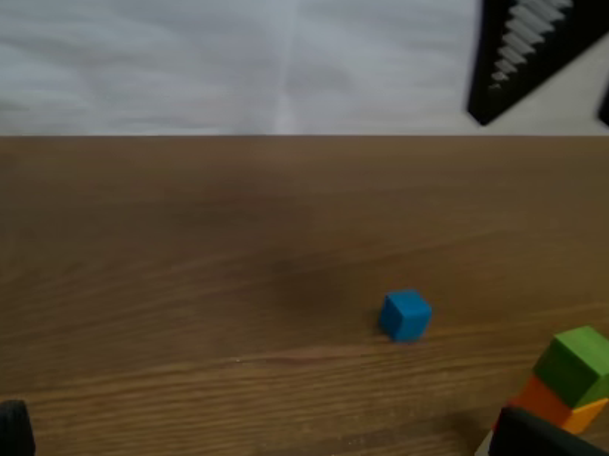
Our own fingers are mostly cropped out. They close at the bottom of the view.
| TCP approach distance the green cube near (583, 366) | 0.120 m |
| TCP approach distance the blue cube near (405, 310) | 0.237 m |
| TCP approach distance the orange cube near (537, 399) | 0.133 m |
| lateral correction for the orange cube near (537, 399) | 0.143 m right |
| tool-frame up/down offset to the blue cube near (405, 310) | 0.120 m down |
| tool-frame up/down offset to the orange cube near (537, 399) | 0.107 m down |
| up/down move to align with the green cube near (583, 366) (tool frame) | 0.074 m down |
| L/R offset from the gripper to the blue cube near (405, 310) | 0.096 m right |
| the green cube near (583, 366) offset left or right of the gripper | 0.149 m right |
